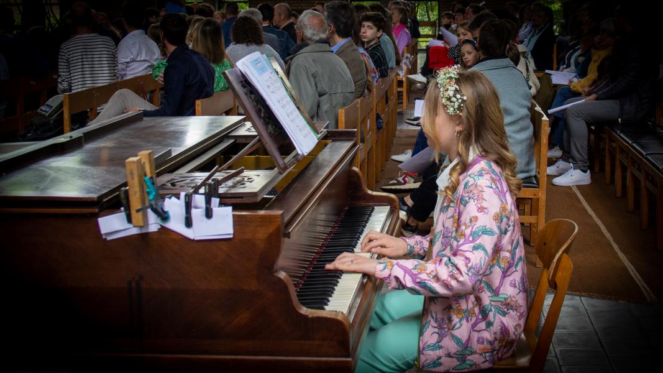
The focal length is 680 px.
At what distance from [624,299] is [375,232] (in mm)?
2050

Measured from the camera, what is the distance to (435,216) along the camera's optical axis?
2256 millimetres

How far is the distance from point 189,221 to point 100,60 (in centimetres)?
448

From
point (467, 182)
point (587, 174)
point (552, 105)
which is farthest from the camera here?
point (552, 105)

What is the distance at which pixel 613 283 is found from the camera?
395 centimetres

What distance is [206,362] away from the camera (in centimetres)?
185

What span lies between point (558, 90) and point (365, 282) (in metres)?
5.87

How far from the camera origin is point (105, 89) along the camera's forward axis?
4.61m

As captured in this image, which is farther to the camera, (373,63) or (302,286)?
(373,63)

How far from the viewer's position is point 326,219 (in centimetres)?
250

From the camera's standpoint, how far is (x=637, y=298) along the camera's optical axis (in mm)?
3764

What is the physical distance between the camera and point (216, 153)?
266cm

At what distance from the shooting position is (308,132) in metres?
2.28

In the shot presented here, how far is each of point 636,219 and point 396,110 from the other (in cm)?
401

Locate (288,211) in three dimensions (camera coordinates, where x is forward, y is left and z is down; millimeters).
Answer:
(1938, 121, 71)

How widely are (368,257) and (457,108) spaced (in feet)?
1.77

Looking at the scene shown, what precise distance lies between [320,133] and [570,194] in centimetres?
373

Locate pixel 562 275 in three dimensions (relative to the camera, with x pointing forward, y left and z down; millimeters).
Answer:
(1999, -675, 260)

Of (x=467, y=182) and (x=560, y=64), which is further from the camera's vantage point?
(x=560, y=64)

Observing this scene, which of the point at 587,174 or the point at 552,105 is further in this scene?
the point at 552,105

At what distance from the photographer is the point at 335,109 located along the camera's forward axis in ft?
15.3

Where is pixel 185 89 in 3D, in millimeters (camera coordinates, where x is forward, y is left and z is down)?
(4414, 941, -623)

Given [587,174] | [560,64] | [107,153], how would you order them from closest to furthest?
[107,153]
[587,174]
[560,64]
